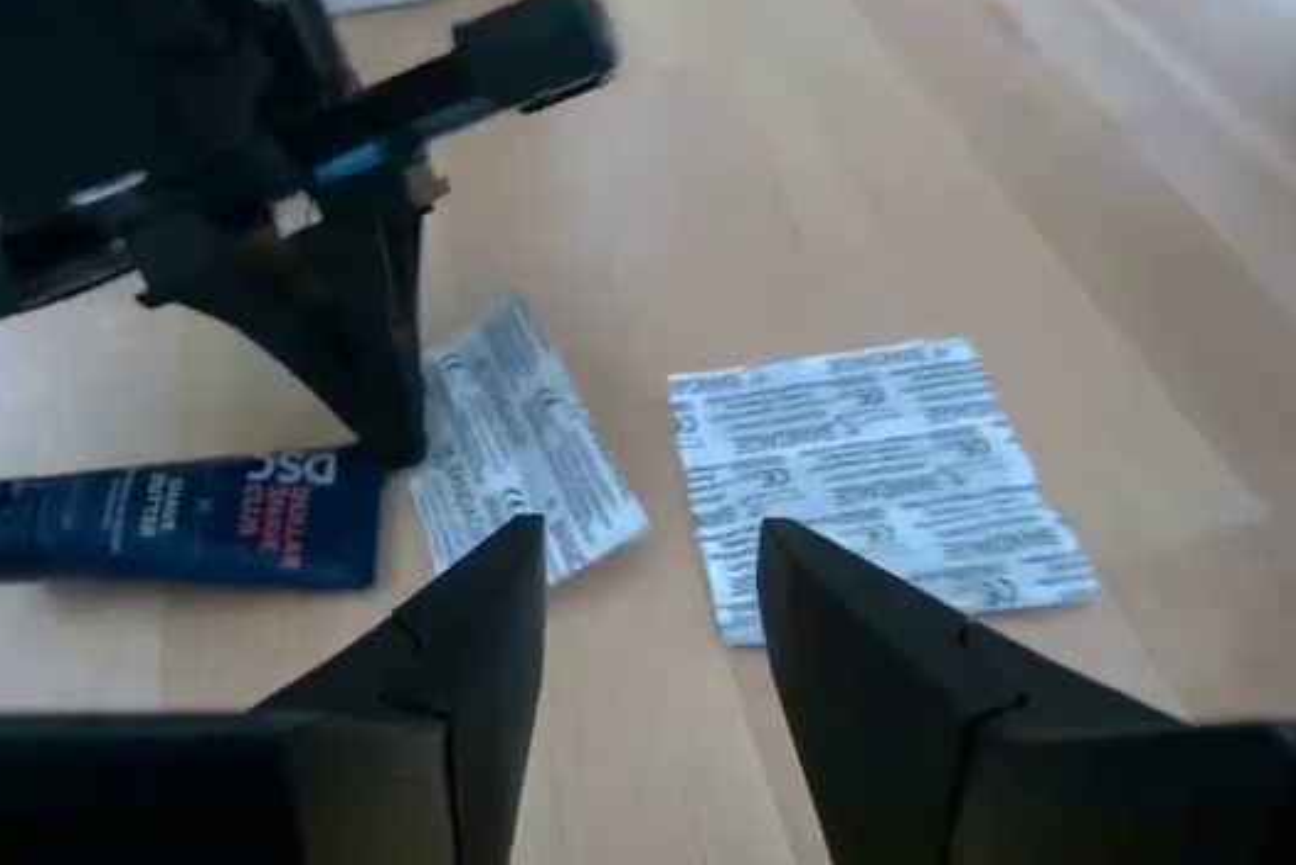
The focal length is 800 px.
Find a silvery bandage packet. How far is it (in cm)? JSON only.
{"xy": [861, 444], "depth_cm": 22.0}
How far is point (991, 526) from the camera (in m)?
0.201
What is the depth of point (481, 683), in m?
0.066
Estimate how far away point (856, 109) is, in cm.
29.9
